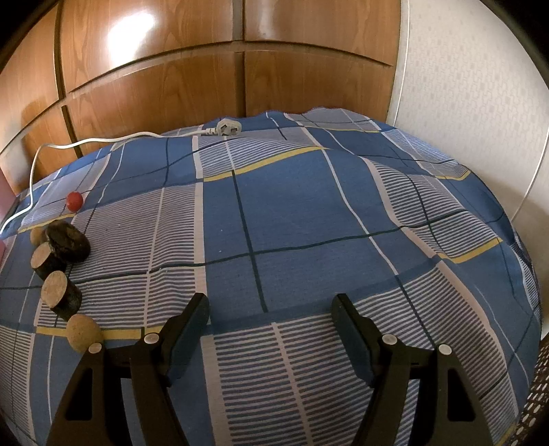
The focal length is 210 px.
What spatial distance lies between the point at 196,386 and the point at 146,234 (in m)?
0.129

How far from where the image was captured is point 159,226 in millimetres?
165

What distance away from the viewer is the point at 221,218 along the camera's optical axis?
0.170m

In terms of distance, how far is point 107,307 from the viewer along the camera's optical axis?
11.0 cm

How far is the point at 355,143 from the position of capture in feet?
0.972

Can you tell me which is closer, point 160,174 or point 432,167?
point 160,174

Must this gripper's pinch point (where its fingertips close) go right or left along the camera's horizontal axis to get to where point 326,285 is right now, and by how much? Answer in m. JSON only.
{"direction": "right", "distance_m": 0.035}

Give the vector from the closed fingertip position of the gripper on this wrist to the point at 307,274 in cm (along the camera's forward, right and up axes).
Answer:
(0.7, 2.4, 1.4)

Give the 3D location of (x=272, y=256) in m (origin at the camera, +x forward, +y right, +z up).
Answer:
(0.146, 0.002, -0.011)

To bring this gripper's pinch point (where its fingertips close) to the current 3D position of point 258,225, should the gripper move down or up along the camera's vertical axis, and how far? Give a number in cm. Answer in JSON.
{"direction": "up", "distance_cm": 4.8}

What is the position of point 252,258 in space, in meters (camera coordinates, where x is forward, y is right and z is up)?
(0.144, -0.012, -0.013)

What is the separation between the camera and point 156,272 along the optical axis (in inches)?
5.26

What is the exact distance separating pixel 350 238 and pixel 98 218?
25.3cm

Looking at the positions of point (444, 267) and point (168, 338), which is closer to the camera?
point (168, 338)

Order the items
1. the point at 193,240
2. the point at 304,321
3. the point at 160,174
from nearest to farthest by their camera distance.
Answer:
the point at 304,321, the point at 193,240, the point at 160,174

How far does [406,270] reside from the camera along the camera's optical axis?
0.134m

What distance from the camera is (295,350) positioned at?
0.101 metres

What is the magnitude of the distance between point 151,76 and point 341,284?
45.2 centimetres

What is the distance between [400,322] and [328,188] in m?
0.135

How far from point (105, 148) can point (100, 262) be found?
0.303m

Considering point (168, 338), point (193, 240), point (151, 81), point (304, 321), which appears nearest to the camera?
point (168, 338)

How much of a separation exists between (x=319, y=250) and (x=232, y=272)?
0.063 meters

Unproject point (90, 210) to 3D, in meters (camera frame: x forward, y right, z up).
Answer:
(0.183, -0.215, 0.035)

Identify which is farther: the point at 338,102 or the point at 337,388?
the point at 338,102

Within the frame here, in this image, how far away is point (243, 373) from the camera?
0.299ft

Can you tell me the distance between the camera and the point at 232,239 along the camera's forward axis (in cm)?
15.5

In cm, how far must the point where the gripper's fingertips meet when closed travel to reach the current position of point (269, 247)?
3.8
